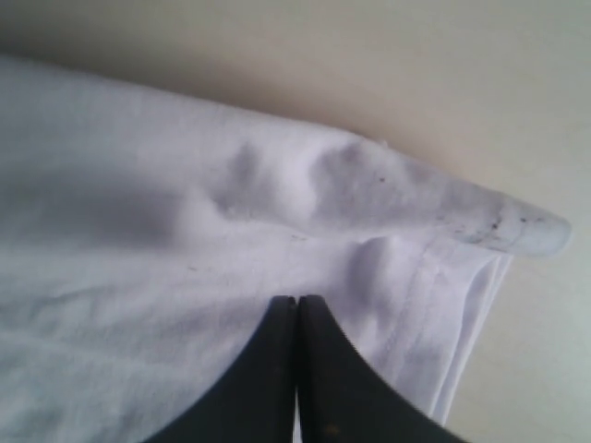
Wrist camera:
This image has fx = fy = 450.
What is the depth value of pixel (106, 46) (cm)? 14.1
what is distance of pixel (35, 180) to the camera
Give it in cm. 14.9
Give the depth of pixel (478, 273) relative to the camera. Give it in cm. 16.1
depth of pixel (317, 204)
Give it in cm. 15.1
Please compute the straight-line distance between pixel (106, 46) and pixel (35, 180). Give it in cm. 4.9
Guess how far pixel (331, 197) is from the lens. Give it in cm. 15.1
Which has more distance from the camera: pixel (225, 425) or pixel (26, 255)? pixel (26, 255)
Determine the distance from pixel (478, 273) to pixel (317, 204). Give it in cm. 6.3
